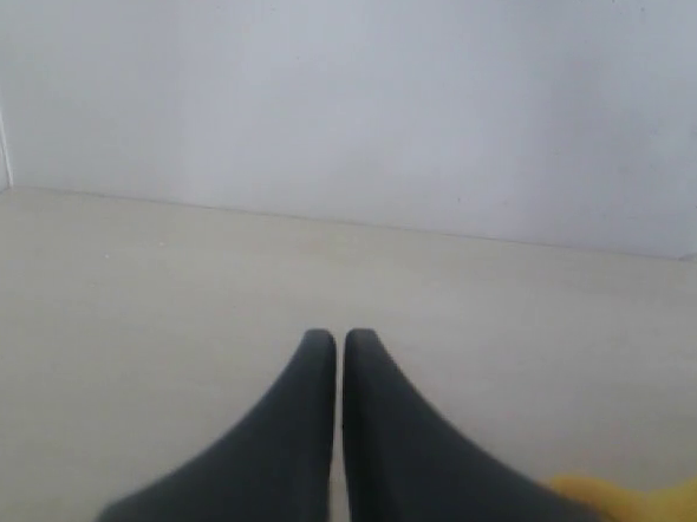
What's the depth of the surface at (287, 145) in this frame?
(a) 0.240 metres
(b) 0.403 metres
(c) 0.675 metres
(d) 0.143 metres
c
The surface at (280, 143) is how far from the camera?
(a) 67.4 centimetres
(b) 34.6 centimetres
a
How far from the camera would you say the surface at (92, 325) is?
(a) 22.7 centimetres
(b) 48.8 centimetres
b
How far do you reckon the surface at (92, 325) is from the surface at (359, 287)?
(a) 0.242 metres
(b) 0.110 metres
a
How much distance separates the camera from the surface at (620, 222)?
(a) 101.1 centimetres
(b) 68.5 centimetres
b
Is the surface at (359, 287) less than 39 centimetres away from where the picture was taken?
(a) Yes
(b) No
b
